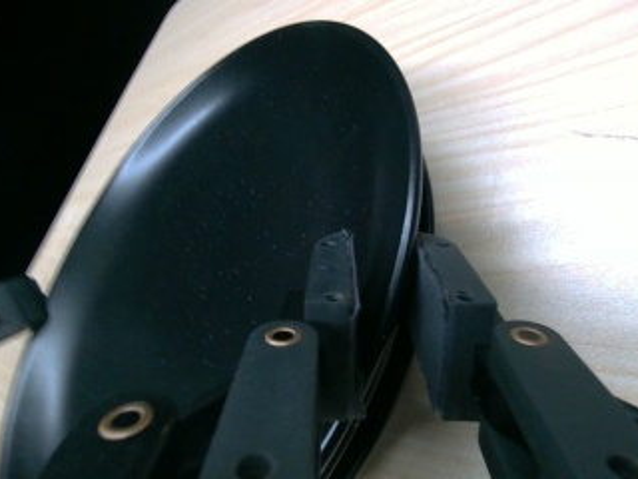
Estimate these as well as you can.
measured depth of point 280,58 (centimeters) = 20.0
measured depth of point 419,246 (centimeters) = 9.2
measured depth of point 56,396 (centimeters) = 19.7
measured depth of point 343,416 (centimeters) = 7.7
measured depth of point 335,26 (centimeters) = 17.2
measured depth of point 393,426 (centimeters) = 13.3
